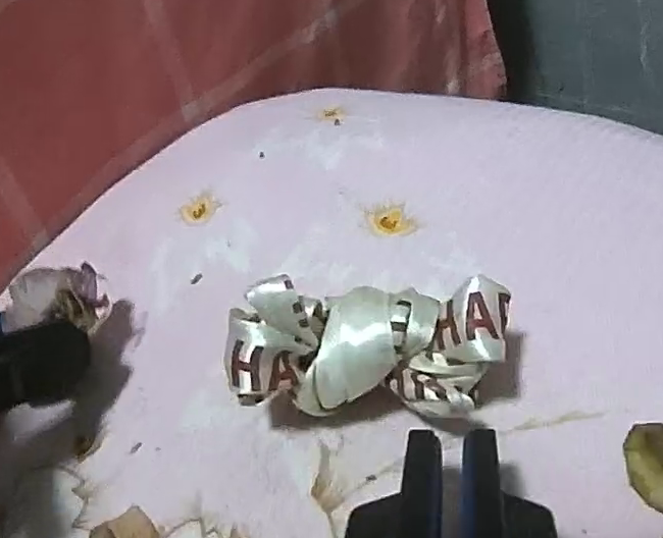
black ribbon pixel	Not in this picture
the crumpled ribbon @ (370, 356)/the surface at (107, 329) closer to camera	The crumpled ribbon @ (370, 356)
